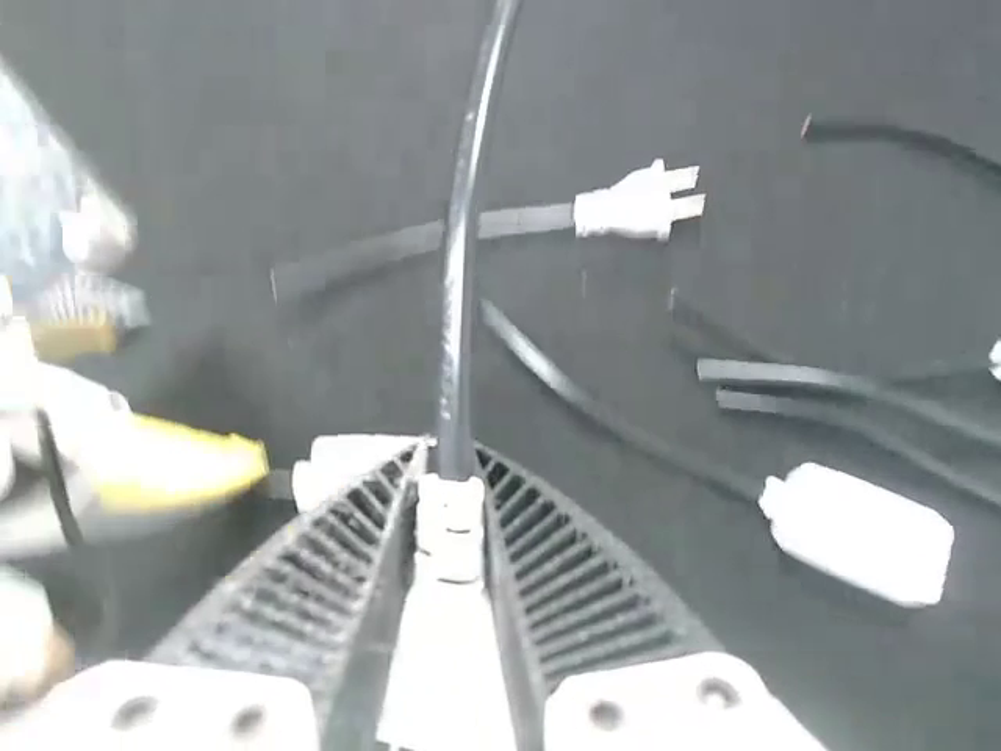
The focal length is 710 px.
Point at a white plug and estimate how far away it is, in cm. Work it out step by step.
Location: (642, 207)
Endpoints: (578, 196), (705, 203)
Span in pixels = sqrt((705 - 578)^2 + (203 - 196)^2) = 127 px
Physical span ≈ 5.4 cm
Distance = focal length * physical span / span in pixels = 710 * 5.4 / 127 = 30.2 cm
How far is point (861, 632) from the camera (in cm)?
24.6
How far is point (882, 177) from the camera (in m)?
0.306
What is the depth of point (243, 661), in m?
0.080
